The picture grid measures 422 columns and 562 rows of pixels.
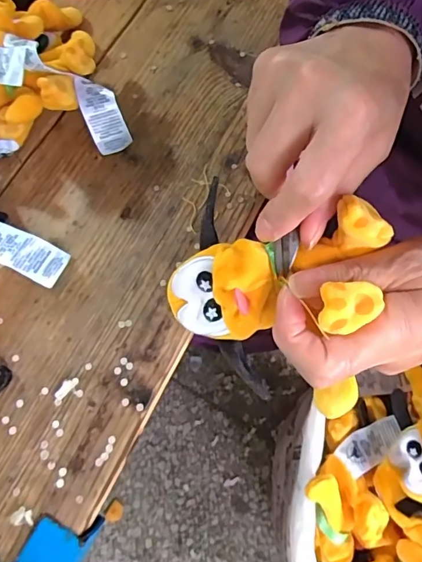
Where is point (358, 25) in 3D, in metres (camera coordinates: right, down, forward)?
(0.080, -0.138, 0.211)

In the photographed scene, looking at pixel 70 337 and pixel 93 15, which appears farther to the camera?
pixel 93 15

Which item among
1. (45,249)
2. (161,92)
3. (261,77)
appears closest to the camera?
(261,77)

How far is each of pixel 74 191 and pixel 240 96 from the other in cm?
17.7

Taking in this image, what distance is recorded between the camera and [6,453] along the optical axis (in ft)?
1.196

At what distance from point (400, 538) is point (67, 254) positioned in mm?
359

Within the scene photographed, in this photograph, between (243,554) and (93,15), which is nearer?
(93,15)

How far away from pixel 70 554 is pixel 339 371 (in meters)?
0.243

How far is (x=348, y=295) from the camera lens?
0.681ft

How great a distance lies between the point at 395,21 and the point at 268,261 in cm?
14.5

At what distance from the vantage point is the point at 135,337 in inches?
14.55

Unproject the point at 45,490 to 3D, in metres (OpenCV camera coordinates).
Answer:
(-0.111, 0.137, 0.356)

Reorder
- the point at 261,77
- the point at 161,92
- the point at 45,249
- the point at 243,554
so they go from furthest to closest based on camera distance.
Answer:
the point at 243,554 > the point at 161,92 > the point at 45,249 > the point at 261,77

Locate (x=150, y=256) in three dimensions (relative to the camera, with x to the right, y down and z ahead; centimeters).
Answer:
(-4.9, -2.6, 38.1)

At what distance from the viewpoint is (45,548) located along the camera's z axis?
348mm

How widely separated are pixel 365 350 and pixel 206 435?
2.649 ft

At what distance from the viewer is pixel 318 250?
235mm

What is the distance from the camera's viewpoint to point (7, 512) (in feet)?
1.174

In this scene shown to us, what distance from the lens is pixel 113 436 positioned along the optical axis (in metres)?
0.358

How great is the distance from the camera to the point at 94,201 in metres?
0.395

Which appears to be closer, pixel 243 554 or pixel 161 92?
pixel 161 92

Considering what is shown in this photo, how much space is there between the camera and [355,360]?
0.210 meters

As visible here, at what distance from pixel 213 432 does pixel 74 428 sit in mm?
642
